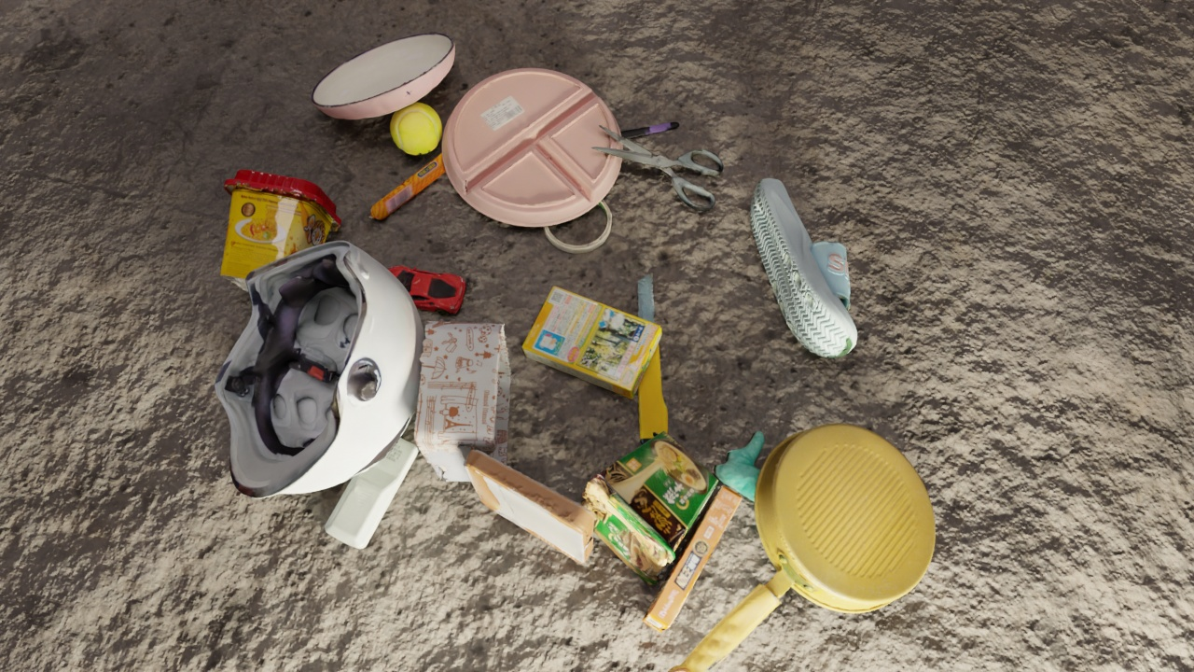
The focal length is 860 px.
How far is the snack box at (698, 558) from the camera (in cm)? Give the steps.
Edges: (733, 491), (653, 627)
Actual size across the view ≈ 16.3 cm
Size in the image = √((733 - 653)² + (627 - 491)²) = 158 px
Depth = focal length × actual size / size in the image = 860 × 16.3 / 158 = 88.7 cm
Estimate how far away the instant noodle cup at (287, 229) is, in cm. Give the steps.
Edges: (227, 228), (339, 228)
Actual size across the view ≈ 13.1 cm
Size in the image = 339 - 227 = 112 px
Depth = focal length × actual size / size in the image = 860 × 13.1 / 112 = 100.6 cm
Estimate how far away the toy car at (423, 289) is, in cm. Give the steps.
Edges: (390, 271), (466, 283)
Actual size across the view ≈ 9.2 cm
Size in the image = √((466 - 390)² + (283 - 271)²) = 77 px
Depth = focal length × actual size / size in the image = 860 × 9.2 / 77 = 102.8 cm
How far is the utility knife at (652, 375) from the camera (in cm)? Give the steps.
Edges: (648, 274), (653, 436)
Actual size across the view ≈ 18.9 cm
Size in the image = √((653 - 648)² + (436 - 274)²) = 162 px
Depth = focal length × actual size / size in the image = 860 × 18.9 / 162 = 100.3 cm
